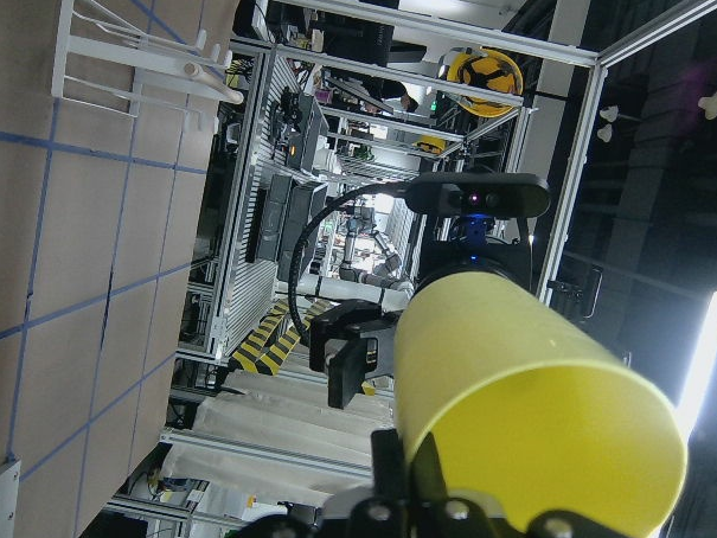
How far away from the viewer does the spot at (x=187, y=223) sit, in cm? 133 cm, roughly.
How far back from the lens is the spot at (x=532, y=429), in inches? That's 8 in.
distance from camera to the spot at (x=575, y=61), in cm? I'd estimate 135 cm.
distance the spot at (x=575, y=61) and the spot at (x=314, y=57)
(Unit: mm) Just about 941 mm.
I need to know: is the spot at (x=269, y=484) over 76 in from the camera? yes
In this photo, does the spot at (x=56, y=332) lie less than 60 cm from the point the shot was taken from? no
